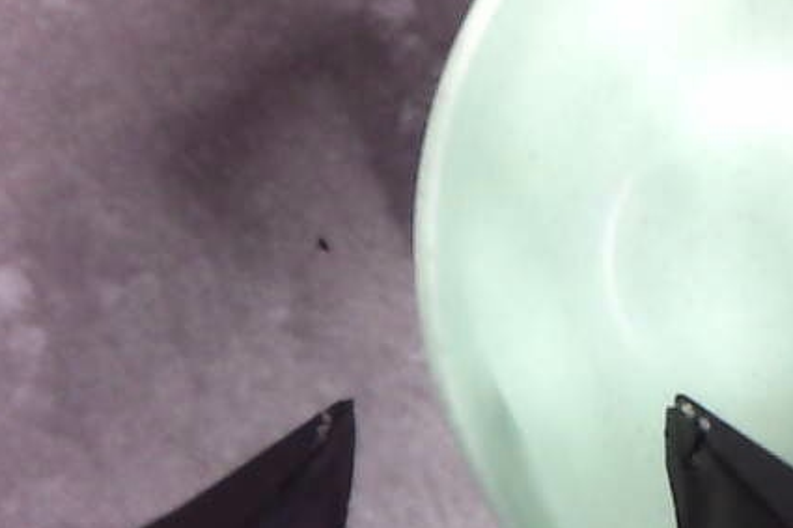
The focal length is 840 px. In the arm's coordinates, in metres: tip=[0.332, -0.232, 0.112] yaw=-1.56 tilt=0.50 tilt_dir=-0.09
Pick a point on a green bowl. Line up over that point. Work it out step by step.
Green bowl: at (762, 146)
Going straight down, the gripper lands at: (507, 419)
Offset right in the image ≈ 0.069 m
Offset up in the image ≈ 0.066 m
Image right, in the arm's axes = (cos(yaw), sin(yaw)) = (cos(-1.56), sin(-1.56)) = (0.011, -1.000)
Image up, in the arm's axes = (-sin(yaw), cos(yaw)) = (1.000, 0.011)
Move = offset right × image right + offset up × image up = 0.069 × (0.011, -1.000) + 0.066 × (1.000, 0.011) = (0.067, -0.068) m
Target = tip + move = (0.332, -0.232) + (0.067, -0.068) = (0.399, -0.300) m
Length of the move = √(0.067² + (-0.068)²) = 0.095 m
Lined up to begin with (within 0.02 m)? 0.095 ≥ 0.02, so no
